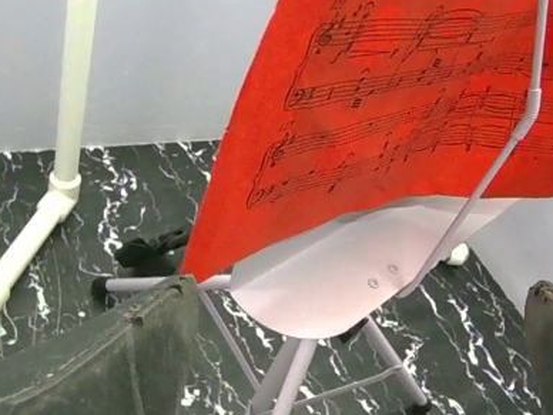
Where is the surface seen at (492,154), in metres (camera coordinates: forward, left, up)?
(0.262, -0.095, 0.023)

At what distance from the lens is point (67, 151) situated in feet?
2.390

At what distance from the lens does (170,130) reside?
0.916 meters

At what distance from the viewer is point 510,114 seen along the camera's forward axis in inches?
9.88

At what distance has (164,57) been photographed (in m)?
0.822

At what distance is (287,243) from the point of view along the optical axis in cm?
24.0

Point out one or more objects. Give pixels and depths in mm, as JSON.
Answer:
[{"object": "stand", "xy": [345, 277], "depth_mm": 243}]

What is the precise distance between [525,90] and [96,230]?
2.056ft

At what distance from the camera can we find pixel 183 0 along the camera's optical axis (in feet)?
2.540

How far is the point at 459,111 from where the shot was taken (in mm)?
237

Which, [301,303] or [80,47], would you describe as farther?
[80,47]

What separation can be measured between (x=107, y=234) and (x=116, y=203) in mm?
54

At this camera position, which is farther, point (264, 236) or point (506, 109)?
point (506, 109)

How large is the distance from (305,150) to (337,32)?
4.0 cm

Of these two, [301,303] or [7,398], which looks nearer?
[7,398]

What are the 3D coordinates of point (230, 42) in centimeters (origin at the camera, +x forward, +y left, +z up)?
(84.5, 5.9, 22.1)

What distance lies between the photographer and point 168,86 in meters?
0.859

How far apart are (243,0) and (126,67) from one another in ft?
0.558
